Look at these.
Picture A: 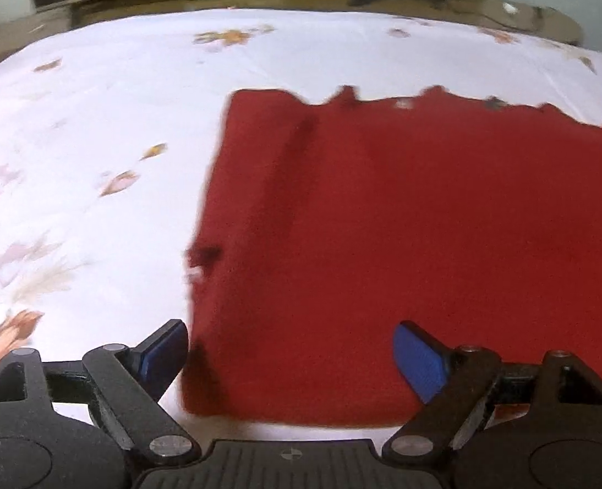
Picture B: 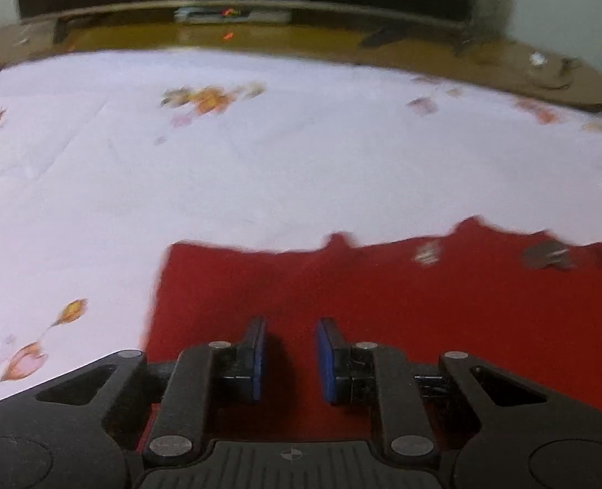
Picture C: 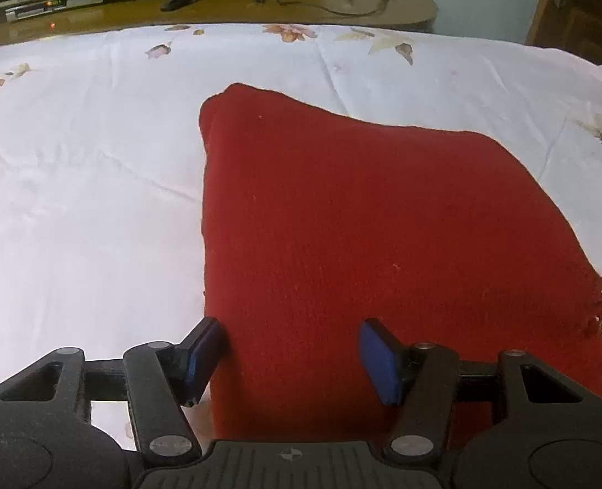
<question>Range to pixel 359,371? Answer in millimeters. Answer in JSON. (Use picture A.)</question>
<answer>{"result_mm": 168}</answer>
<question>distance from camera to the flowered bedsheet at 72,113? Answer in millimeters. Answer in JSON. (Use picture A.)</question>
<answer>{"result_mm": 350}</answer>
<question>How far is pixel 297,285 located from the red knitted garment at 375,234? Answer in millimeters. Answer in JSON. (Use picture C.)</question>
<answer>{"result_mm": 47}</answer>
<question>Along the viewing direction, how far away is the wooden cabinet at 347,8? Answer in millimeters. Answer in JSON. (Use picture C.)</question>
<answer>{"result_mm": 854}</answer>
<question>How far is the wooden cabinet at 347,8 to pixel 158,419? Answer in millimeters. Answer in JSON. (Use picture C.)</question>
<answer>{"result_mm": 989}</answer>
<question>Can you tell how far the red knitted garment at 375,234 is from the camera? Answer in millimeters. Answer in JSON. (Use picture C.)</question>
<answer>{"result_mm": 189}</answer>
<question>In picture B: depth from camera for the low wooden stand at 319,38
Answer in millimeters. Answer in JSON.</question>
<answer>{"result_mm": 808}</answer>
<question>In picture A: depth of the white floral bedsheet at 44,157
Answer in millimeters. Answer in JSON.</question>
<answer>{"result_mm": 299}</answer>
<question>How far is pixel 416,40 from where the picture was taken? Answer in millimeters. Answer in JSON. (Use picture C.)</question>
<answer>{"result_mm": 520}</answer>
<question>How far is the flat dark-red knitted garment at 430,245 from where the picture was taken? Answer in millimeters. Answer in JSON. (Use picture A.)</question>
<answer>{"result_mm": 219}</answer>
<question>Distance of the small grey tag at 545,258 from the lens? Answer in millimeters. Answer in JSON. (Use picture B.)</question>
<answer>{"result_mm": 248}</answer>
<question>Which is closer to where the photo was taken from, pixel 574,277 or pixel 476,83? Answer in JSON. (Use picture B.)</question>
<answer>{"result": "pixel 574,277"}</answer>
